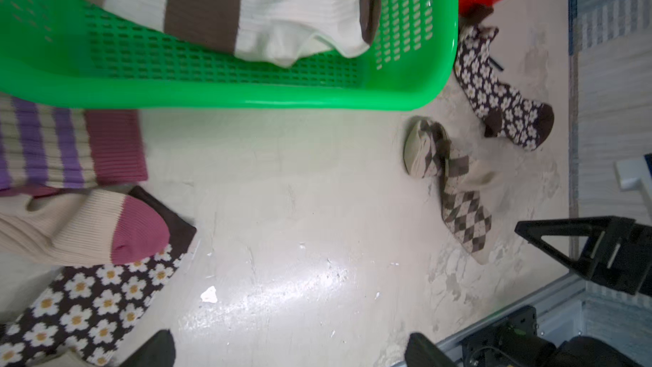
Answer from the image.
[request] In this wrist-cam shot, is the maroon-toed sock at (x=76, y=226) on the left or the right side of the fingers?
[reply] left
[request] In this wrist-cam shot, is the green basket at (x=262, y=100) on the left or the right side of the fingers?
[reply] left
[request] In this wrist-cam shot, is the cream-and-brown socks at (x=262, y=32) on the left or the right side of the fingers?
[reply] left
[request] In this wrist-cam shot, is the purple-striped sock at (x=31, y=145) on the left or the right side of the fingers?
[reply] left
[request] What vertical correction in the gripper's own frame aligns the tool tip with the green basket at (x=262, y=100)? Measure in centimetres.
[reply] 7.6 up
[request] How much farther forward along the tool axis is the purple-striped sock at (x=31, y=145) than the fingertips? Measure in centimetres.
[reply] 12.5
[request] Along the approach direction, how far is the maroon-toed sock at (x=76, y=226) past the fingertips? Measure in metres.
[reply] 0.101
